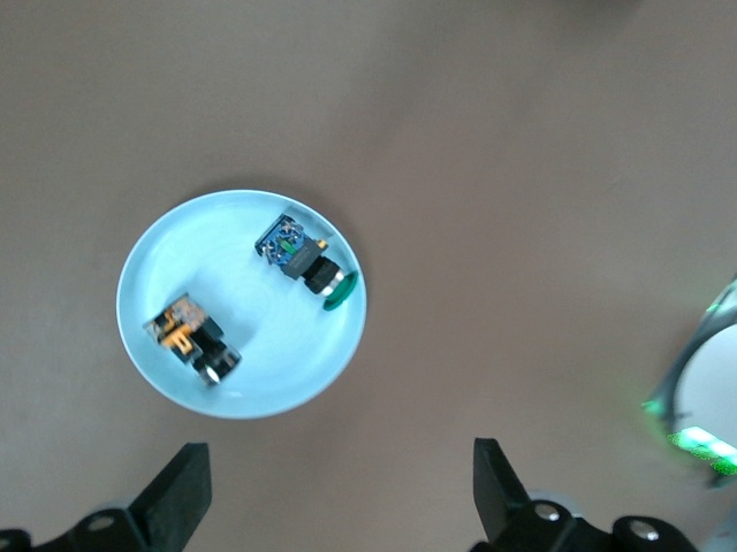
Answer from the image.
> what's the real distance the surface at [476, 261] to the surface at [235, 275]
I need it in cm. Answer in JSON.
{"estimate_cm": 20.9}
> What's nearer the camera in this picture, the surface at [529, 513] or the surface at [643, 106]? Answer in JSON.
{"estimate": "surface at [529, 513]"}
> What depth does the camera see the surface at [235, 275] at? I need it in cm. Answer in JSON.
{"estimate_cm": 34.9}
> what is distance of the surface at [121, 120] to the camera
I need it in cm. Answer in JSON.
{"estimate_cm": 30.5}
